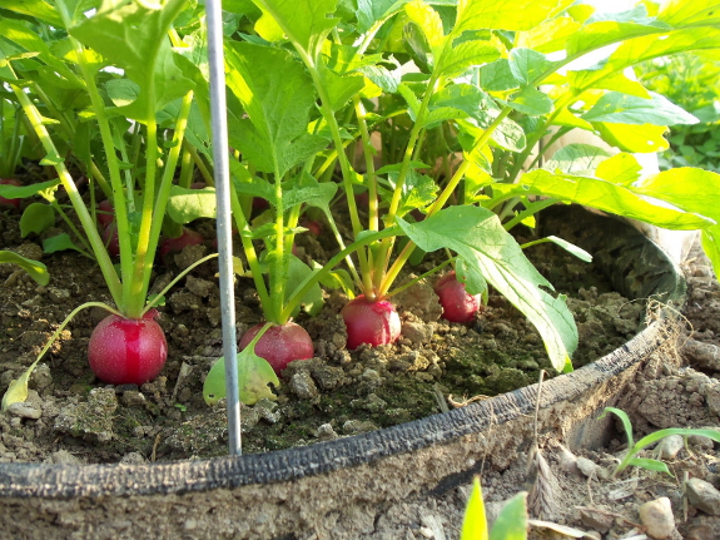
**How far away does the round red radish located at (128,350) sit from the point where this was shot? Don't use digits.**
Forty-three centimetres

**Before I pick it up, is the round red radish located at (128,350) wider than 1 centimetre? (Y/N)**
Y

